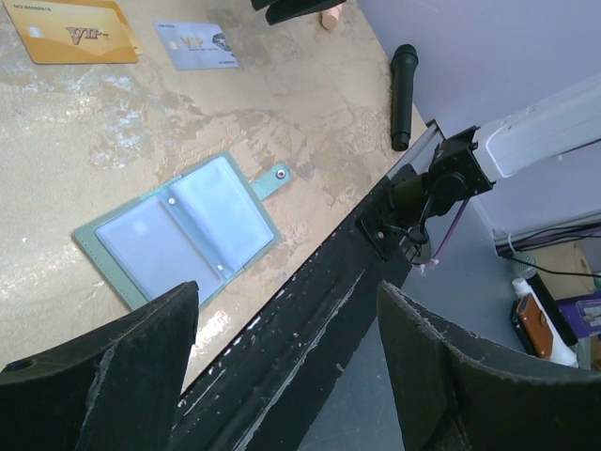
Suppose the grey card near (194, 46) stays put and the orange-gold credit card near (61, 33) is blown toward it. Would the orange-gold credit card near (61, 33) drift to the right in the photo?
yes
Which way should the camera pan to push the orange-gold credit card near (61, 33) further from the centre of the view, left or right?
right
